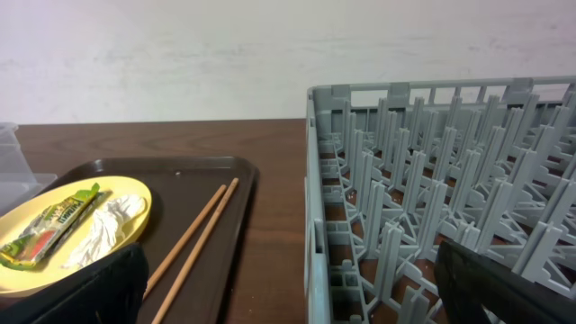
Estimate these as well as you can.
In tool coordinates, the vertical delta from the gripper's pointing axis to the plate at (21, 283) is six inches down.
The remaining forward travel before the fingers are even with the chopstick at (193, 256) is six inches.
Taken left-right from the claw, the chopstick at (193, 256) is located four inches to the left.
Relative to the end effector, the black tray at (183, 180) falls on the left.
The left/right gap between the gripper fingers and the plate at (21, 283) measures ten inches to the left.
